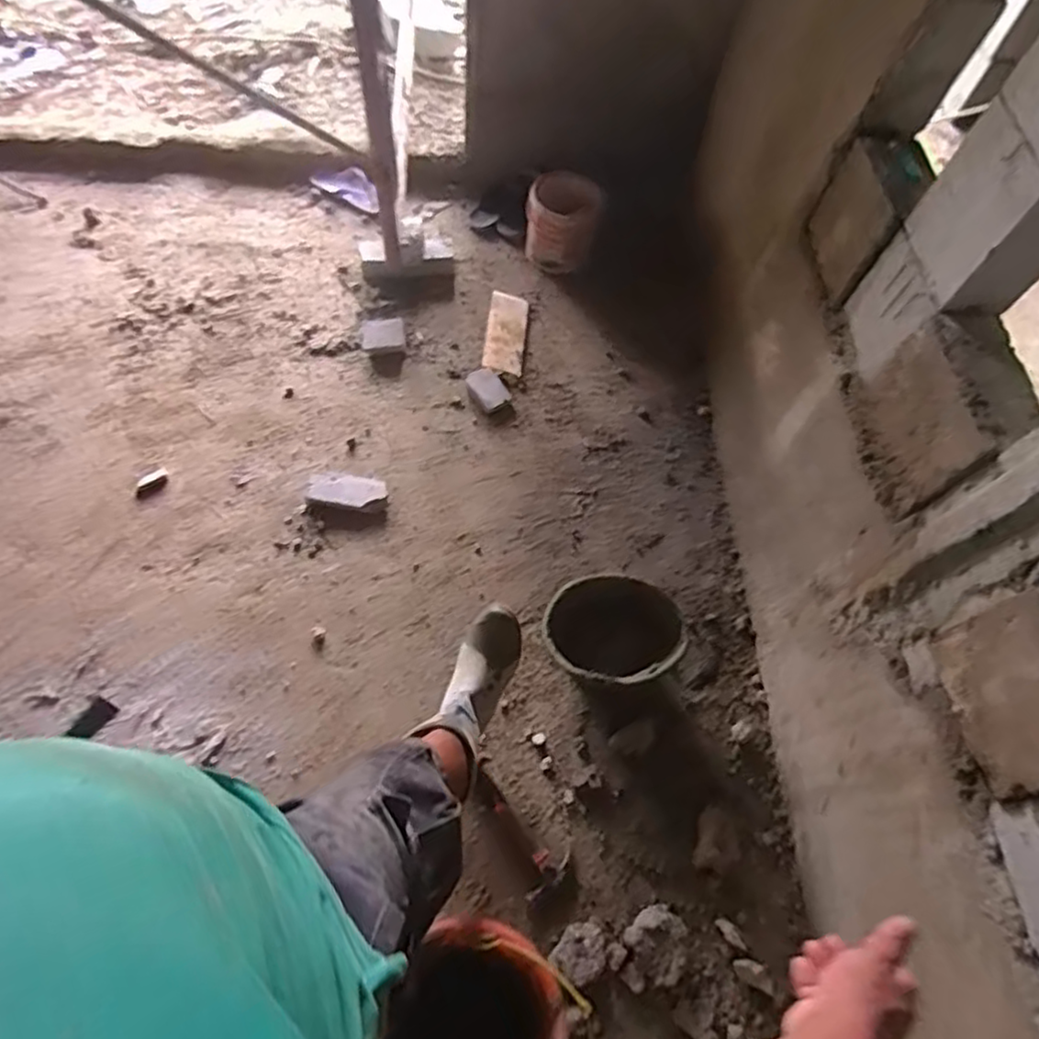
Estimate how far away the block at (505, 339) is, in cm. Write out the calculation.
Opposite edges: (511, 295), (501, 374)
Actual size ≈ 20.5 cm
Apparent size = √((511 - 501)² + (374 - 295)²) = 80 px
Focal length ≈ 680 px
Distance = focal length · actual size / apparent size = 680 · 20.5 / 80 = 174.2 cm
